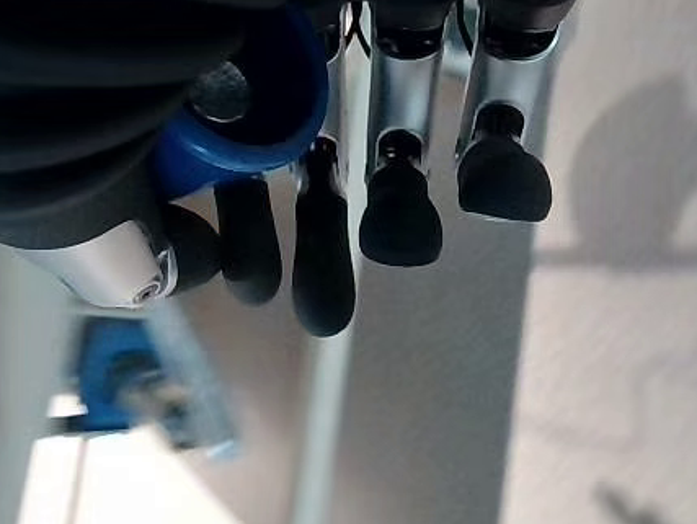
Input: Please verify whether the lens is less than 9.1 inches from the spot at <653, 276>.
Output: No
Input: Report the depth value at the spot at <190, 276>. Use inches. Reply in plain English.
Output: In camera coordinates, the spot at <190, 276> has a depth of 4.8 inches.
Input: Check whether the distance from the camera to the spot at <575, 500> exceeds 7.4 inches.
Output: Yes
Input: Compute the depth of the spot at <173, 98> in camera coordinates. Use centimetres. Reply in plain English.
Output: The distance from the camera to the spot at <173, 98> is 6.4 centimetres.
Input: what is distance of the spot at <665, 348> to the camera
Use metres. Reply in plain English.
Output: The camera is separated from the spot at <665, 348> by 0.387 metres.
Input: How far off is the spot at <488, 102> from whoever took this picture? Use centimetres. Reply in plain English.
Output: The camera sees the spot at <488, 102> at a depth of 13.9 centimetres.
